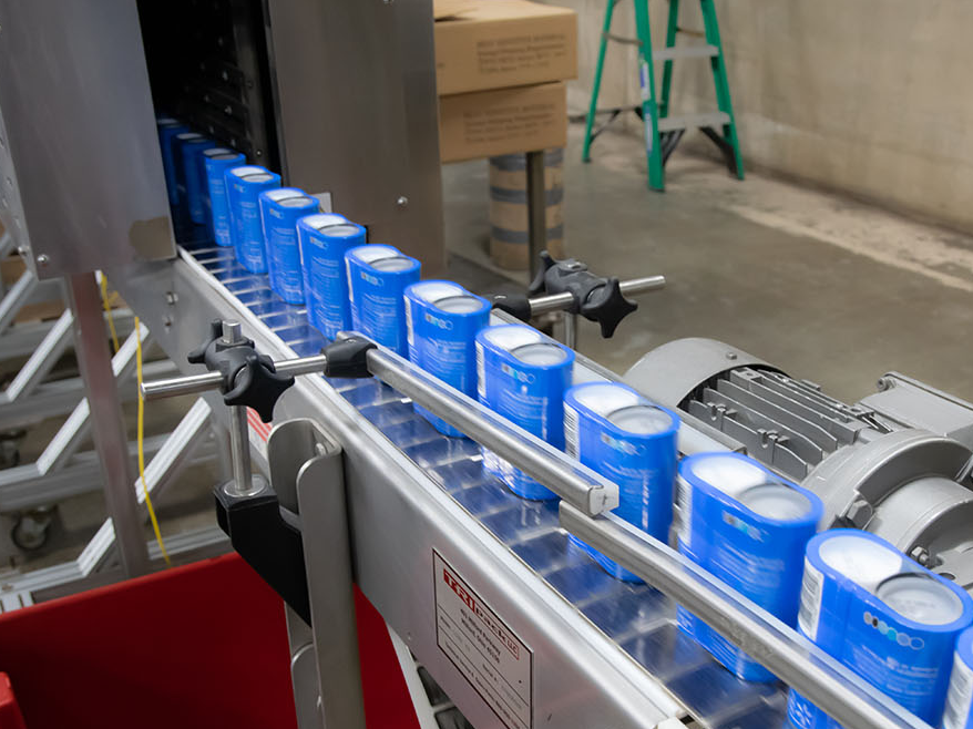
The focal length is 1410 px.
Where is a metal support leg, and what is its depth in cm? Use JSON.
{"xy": [105, 420], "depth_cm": 160.8}
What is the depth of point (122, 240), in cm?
129.1
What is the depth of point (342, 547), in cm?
103.6
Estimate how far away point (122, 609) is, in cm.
143.8
